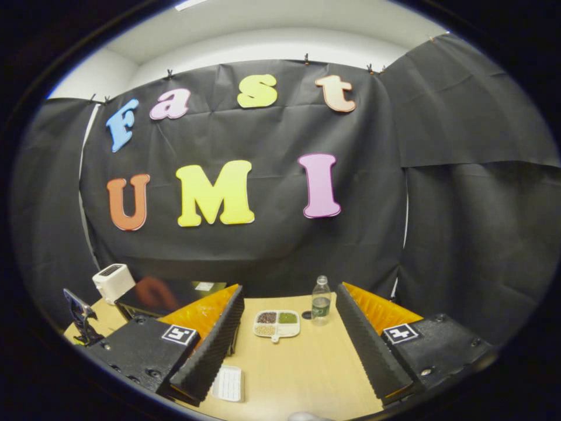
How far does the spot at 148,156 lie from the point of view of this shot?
68.4 centimeters.
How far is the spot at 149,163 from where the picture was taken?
68.8 centimeters.
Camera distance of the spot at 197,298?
41.7 centimeters.
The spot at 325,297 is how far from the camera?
48.8 centimeters.
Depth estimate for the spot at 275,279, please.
76.5 centimeters.
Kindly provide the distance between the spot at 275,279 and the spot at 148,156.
87.2 centimeters.
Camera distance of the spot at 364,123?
72.2 centimeters.
